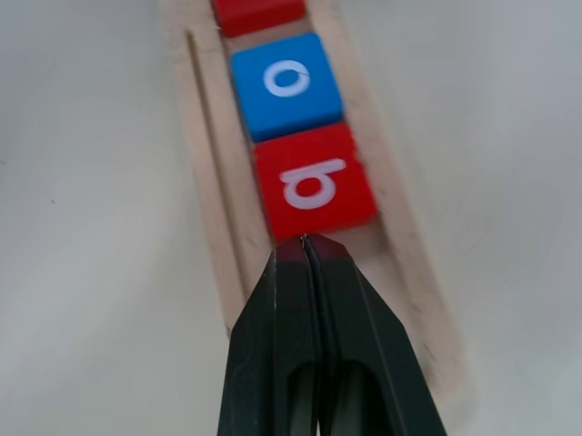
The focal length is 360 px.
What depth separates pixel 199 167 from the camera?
0.111 m

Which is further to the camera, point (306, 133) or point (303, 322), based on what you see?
point (306, 133)

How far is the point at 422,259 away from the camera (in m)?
0.102

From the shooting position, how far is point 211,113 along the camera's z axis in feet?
0.380

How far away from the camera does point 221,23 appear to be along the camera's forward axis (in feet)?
0.402

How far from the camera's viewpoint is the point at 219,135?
11.4 centimetres

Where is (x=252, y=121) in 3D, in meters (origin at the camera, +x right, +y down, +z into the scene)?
(-0.010, -0.030, 0.109)

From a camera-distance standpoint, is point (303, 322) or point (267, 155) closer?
point (303, 322)

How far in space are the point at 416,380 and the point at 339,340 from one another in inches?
0.54

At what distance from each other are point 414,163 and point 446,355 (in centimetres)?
5.8

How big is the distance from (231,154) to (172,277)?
43 millimetres

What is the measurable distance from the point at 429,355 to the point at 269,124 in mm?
79

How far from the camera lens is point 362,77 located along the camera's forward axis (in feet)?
0.392

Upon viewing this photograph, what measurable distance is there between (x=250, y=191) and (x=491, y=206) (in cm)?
7.5

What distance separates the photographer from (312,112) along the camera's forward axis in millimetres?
108

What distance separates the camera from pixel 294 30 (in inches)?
4.99

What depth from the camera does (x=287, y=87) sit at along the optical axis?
110 mm

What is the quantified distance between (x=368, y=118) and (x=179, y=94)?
62 mm

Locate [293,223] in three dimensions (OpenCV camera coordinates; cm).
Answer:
(0.2, 0.2, 10.0)

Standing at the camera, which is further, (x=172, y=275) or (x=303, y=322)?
(x=172, y=275)

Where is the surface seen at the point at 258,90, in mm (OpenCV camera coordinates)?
(-8, -40, 111)
